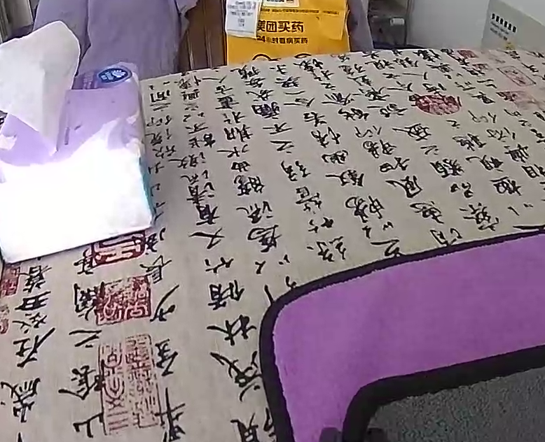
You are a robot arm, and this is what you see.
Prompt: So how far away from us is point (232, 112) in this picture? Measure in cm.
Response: 43.2

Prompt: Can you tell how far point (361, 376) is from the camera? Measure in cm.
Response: 22.2

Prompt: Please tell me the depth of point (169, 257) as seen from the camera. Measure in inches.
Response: 11.8

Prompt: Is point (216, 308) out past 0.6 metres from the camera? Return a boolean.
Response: false

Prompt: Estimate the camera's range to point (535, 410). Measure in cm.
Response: 15.9

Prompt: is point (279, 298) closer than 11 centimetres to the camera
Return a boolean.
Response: false

